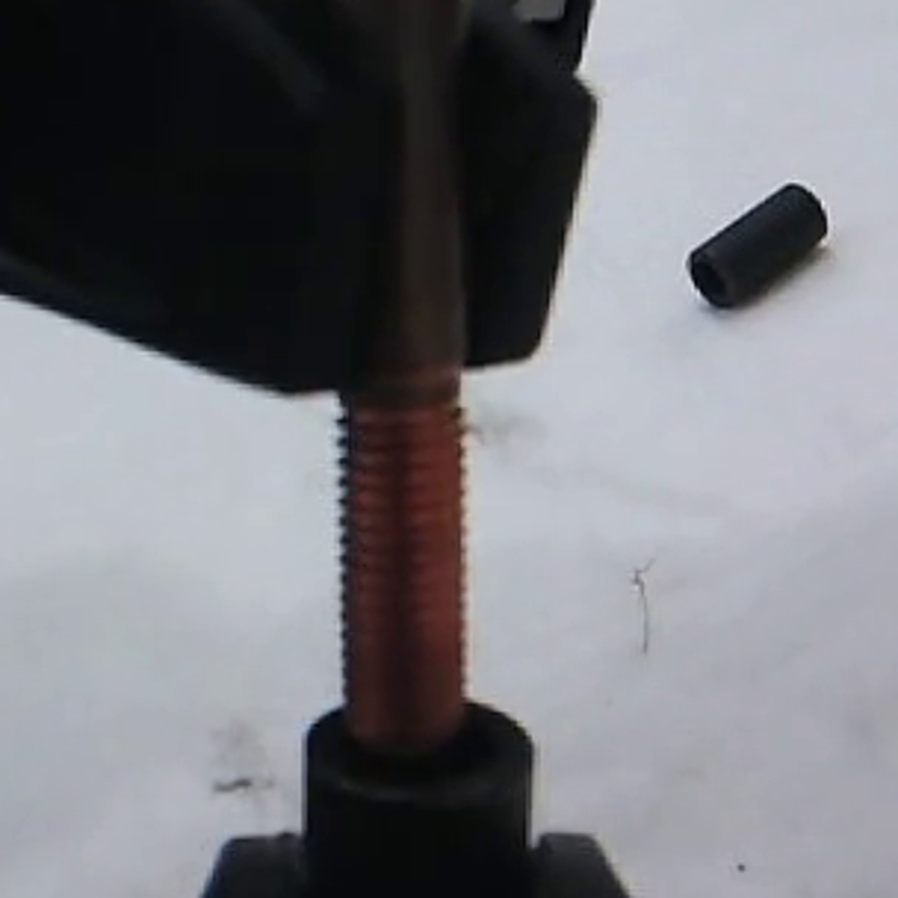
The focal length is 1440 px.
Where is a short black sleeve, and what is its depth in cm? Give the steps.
Location: (760, 243)
Edges: (701, 292), (821, 205)
Apparent span = sqrt((821 - 701)^2 + (292 - 205)^2) = 148 px
Physical span ≈ 3.7 cm
Distance from the camera = focal length * physical span / apparent span = 1440 * 3.7 / 148 = 36.0 cm
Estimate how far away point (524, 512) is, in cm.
34.8
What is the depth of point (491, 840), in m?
0.103
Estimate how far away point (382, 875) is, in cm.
10.3
